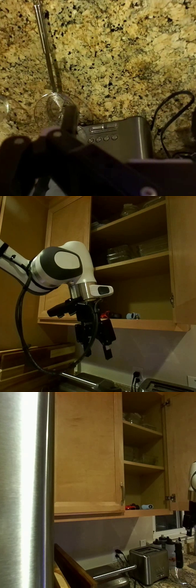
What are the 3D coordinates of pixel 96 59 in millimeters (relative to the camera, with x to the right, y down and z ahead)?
(-5, -102, 573)

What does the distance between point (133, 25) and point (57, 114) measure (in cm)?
36.4

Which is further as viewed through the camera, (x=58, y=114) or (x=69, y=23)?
(x=58, y=114)

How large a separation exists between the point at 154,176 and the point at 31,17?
1.736ft

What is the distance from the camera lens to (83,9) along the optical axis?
0.503 m

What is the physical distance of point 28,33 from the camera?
550mm

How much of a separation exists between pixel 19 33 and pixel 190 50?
1.435ft

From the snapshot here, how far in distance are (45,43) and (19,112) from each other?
0.280 meters

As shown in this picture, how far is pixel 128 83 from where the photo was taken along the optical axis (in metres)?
0.606

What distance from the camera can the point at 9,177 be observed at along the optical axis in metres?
0.083

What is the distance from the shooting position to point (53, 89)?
0.621 m

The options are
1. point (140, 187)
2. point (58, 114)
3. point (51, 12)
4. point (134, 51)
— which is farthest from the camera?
point (58, 114)

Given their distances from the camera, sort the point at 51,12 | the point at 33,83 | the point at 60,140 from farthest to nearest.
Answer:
the point at 33,83
the point at 51,12
the point at 60,140

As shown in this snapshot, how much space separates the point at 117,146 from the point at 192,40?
327 millimetres

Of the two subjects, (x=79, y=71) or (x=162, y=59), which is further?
(x=79, y=71)

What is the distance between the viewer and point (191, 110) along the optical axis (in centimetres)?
63.6

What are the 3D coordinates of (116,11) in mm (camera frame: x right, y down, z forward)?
(43, -201, 499)

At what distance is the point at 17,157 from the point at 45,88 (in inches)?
22.26

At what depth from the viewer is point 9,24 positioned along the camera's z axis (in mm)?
541

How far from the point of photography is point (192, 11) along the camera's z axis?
48.3 cm

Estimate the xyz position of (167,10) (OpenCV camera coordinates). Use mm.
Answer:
(157, -199, 487)

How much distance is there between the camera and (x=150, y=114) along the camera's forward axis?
66.0 cm

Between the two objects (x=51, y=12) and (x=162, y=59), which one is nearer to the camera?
(x=51, y=12)
